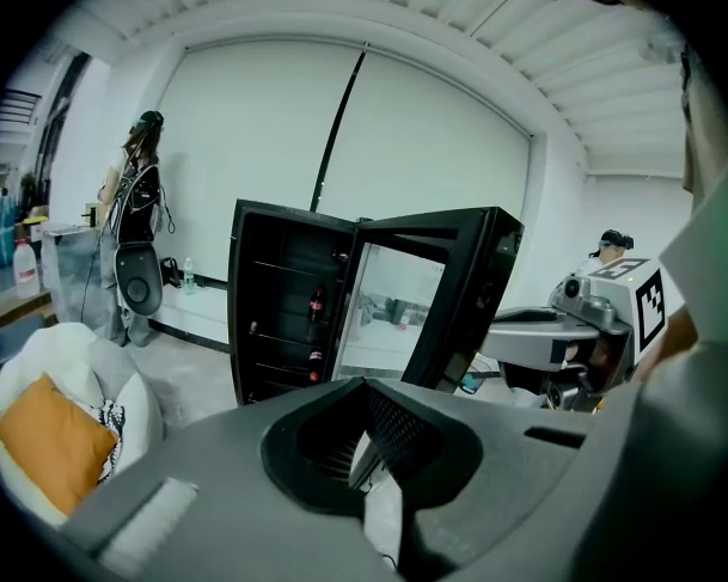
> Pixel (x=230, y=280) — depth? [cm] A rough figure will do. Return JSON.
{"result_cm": 46}
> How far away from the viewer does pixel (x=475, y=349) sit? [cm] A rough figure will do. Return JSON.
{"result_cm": 14}
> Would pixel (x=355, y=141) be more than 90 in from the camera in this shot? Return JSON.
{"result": false}
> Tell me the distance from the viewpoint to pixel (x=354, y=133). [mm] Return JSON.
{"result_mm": 1000}
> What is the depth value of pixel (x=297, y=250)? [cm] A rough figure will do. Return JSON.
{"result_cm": 75}
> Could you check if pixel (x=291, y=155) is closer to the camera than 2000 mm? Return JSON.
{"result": true}
